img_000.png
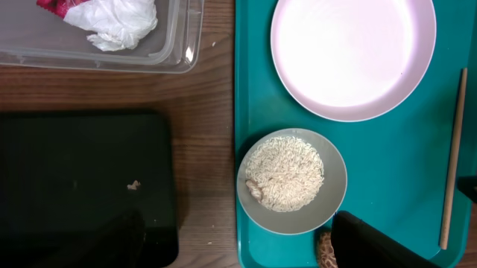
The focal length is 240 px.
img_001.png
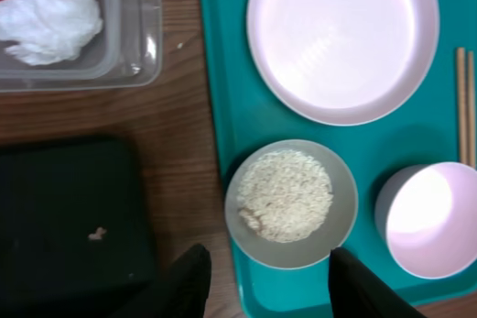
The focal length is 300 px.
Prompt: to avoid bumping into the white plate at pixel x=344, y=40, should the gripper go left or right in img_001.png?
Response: Left.

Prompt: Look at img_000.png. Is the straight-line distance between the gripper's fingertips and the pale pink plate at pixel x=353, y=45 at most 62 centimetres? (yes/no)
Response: Yes.

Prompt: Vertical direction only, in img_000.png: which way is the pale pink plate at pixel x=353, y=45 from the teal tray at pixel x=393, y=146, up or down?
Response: Up.

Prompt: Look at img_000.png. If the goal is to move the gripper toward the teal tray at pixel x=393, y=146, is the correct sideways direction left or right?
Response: Right.

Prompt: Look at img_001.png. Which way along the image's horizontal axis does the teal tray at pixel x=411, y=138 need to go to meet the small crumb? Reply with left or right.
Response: Left.

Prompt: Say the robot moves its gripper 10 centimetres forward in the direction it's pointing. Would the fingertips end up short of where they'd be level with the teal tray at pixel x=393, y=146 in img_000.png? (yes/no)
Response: Yes.

